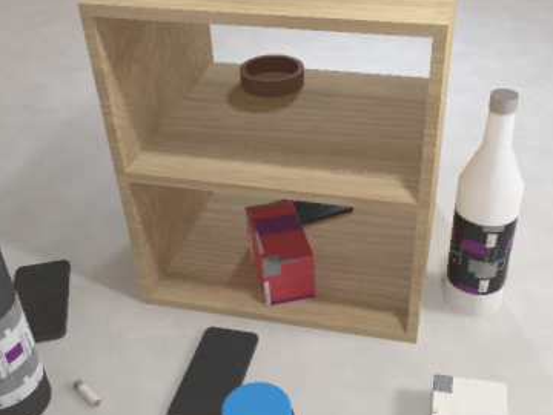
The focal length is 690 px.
how far between the spot at pixel 374,205 and the phone at 45,298
Roughly is fine. Spell it out. -> Forty-eight centimetres
Please determine whether the spot at pixel 14,0 is closer to the camera than the spot at pixel 36,177. True or false? -> False
Determine whether the spot at pixel 304,397 or the phone at 45,298 is closer to the camera. -> The spot at pixel 304,397
